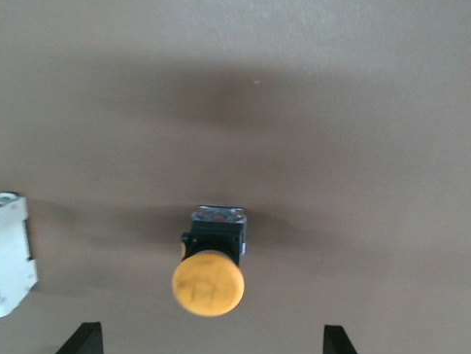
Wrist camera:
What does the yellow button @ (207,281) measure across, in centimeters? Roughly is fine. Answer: That'd be about 4 cm.
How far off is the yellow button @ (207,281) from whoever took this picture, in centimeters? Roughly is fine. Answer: Close to 20 cm.
